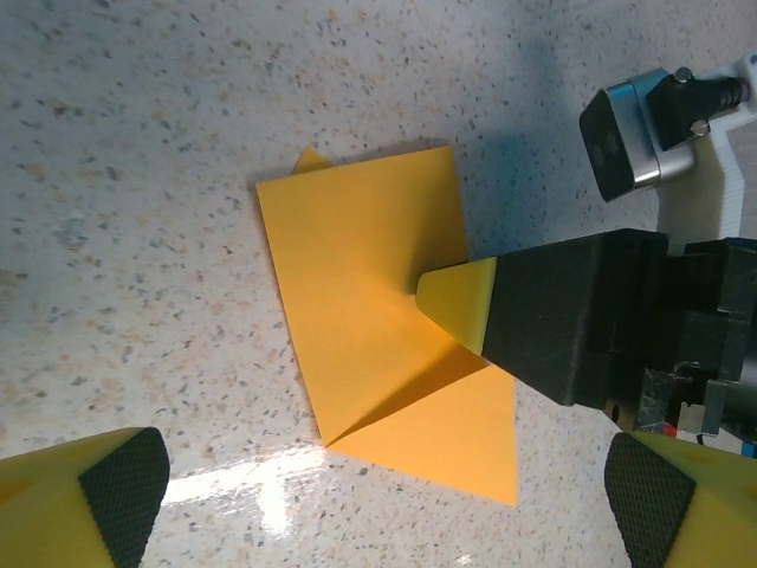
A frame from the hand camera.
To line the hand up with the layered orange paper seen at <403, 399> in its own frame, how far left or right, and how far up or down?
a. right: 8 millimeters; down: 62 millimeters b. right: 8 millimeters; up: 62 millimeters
a
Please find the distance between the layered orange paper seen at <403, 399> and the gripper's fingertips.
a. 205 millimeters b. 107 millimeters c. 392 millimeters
b
